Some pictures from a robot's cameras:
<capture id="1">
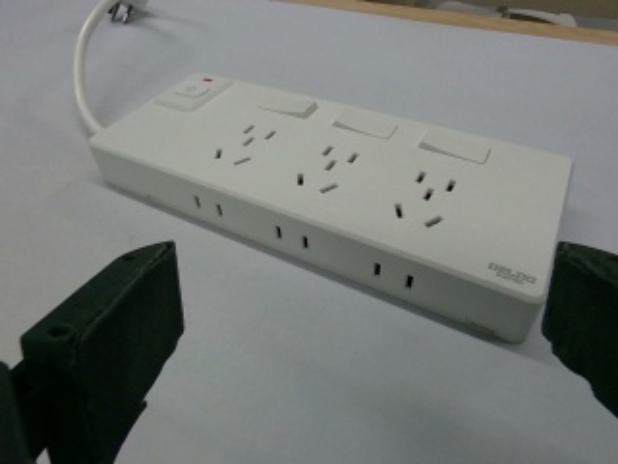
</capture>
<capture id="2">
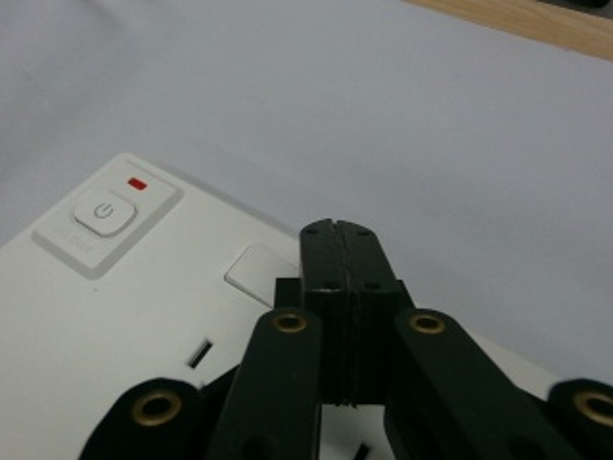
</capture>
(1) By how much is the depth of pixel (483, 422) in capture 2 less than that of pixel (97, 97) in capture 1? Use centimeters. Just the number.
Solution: 24.4
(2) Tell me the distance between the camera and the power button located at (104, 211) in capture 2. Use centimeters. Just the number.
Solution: 12.4
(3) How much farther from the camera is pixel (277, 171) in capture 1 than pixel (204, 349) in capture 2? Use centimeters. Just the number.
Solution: 7.9
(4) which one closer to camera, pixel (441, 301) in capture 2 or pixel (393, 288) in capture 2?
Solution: pixel (393, 288) in capture 2
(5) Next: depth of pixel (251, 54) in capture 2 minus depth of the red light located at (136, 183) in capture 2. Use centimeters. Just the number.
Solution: 8.9
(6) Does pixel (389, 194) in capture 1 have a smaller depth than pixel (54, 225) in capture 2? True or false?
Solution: false
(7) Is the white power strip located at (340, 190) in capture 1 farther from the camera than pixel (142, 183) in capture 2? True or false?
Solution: true
